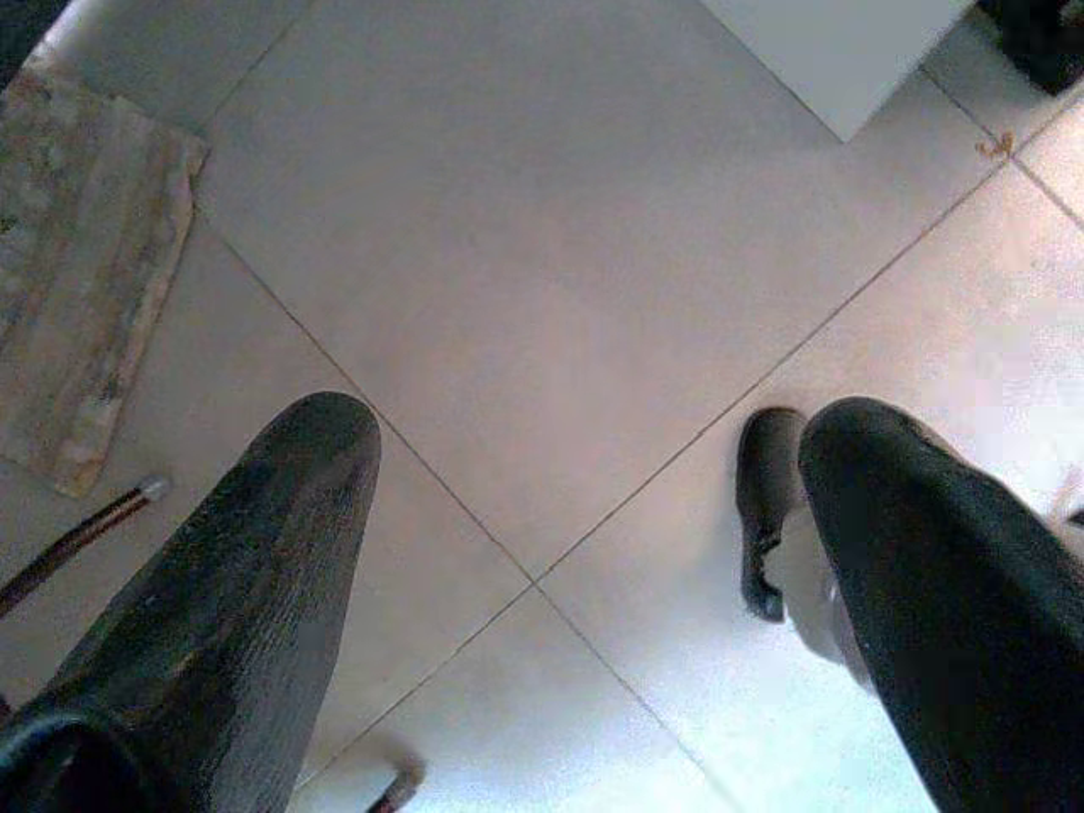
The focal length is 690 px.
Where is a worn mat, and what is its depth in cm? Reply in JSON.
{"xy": [85, 290], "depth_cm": 69.1}
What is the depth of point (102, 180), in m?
0.690
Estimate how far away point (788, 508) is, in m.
0.569
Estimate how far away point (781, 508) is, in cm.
57.6
